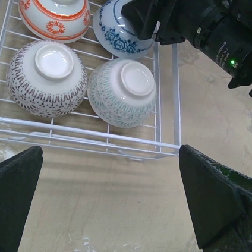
Prompt: How far forward until the jaws are level with the blue bowl @ 117,32?
Response: 25.9 cm

Prompt: Give the lateral move that would center the gripper on the blue bowl @ 117,32.
Response: right by 0.1 cm

